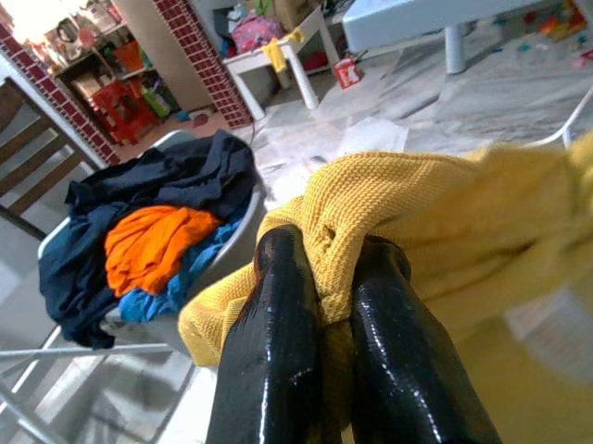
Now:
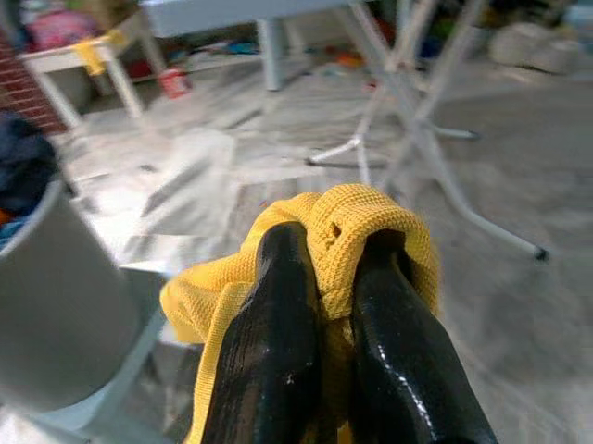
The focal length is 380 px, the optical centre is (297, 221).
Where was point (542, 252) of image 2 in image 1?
out of view
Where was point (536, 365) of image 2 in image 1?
out of view
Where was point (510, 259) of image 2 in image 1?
out of view
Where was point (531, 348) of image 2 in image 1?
out of view
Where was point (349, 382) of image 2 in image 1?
on the gripper
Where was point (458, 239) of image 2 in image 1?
out of view
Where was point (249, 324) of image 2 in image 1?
on the gripper
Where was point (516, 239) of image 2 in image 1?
out of view
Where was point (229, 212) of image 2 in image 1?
hidden
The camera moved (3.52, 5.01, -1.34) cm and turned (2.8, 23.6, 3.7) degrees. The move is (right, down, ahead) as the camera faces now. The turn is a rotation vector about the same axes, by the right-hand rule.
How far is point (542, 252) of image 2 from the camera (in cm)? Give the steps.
In image 1: out of view, so can't triangulate
Estimated depth ≈ 91.1 cm
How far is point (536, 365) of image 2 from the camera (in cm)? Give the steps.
In image 1: out of view, so can't triangulate
Estimated depth ≈ 78.4 cm
